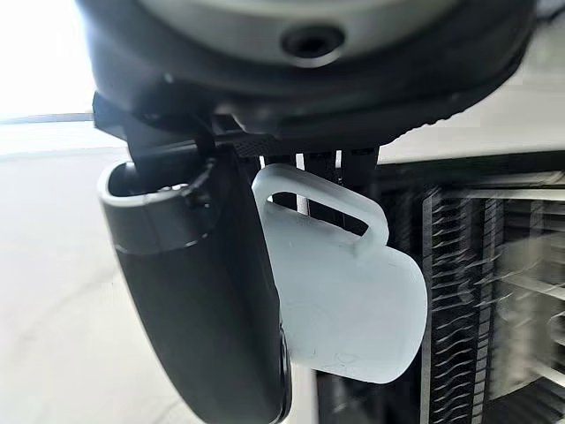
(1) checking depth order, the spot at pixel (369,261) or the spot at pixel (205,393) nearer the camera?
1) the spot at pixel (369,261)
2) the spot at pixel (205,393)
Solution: 2
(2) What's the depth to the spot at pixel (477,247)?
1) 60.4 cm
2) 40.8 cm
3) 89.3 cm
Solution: 2
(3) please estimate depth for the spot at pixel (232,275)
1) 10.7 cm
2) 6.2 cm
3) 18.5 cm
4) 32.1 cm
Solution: 2
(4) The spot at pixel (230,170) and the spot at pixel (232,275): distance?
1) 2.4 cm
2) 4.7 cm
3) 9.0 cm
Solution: 1
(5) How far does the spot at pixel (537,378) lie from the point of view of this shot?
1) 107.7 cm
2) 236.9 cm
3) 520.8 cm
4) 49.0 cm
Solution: 4
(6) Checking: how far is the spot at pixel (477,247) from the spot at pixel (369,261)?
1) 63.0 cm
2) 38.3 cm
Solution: 2
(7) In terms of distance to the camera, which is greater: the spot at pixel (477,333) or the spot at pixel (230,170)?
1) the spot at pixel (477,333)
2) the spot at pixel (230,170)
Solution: 1
